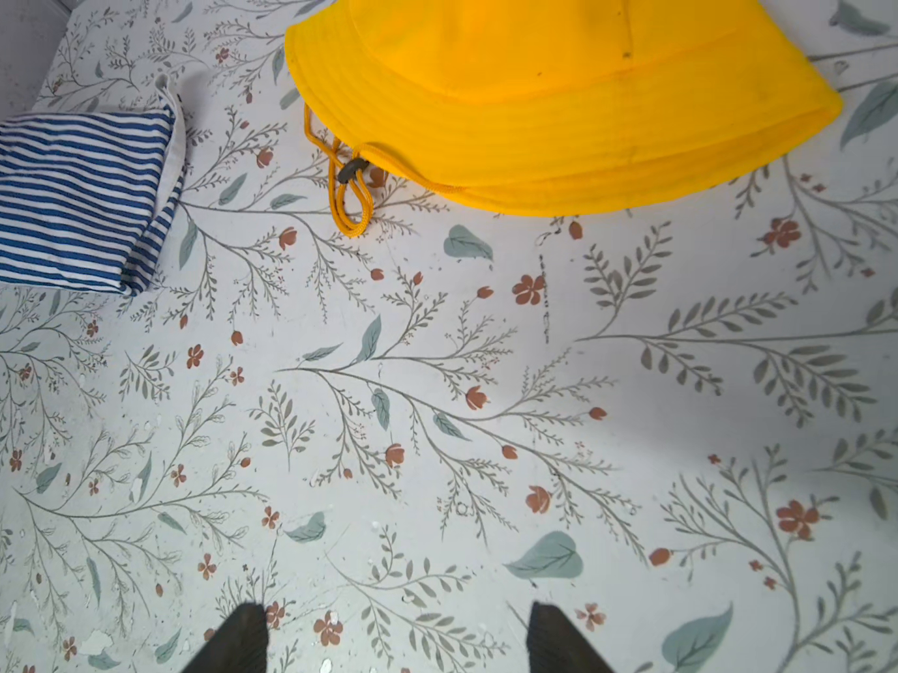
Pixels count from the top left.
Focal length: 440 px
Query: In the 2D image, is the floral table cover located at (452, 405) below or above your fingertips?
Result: In the 2D image, the floral table cover located at (452, 405) is above the fingertips.
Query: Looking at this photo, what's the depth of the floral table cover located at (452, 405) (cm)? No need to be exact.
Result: Estimated at 23 cm.
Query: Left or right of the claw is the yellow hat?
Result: Hmm, right.
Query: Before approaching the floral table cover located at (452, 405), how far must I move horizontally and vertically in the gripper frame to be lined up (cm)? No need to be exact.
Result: Move 3 cm to the right and 3 cm down.
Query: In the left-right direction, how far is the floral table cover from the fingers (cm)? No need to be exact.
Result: About 3 cm to the right, I think.
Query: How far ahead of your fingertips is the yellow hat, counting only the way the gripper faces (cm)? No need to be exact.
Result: Something like 20 cm.
